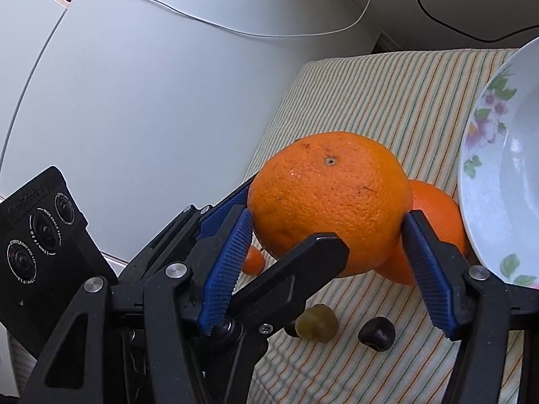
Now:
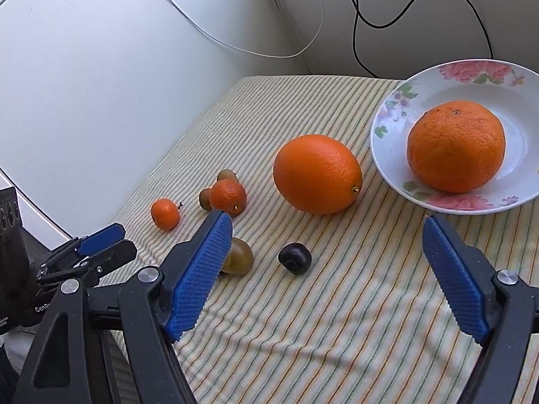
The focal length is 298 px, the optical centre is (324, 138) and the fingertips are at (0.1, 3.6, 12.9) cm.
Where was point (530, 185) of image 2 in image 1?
out of view
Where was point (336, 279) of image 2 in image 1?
[419, 361]
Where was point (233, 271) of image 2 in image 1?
[317, 341]
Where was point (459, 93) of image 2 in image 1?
out of view
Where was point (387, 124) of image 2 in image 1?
[480, 152]
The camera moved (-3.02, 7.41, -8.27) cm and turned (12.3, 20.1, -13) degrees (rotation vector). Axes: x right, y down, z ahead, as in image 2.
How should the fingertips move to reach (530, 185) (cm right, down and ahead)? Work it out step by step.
Same point in image 1: out of view, so can't triangulate
Depth ≈ 16.5 cm
Right of the camera ≈ 14.0 cm
Down from the camera ≈ 3.2 cm
From the fingertips = (right, down, depth) − fingertips = (14.0, 3.2, 16.5) − (0.1, 3.6, 12.9) = (13.9, -0.4, 3.6) cm
If I closed now, would that point be between the fingertips? no
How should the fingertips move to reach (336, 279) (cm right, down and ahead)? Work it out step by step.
Same point in image 1: (419, 361)
Lens distortion: too large to triangulate
Depth ≈ 20.1 cm
Right of the camera ≈ 0.9 cm
Down from the camera ≈ 10.3 cm
From the fingertips = (right, down, depth) − fingertips = (0.9, 10.3, 20.1) − (0.1, 3.6, 12.9) = (0.8, 6.7, 7.2) cm
If I closed now, would that point be between the fingertips? no
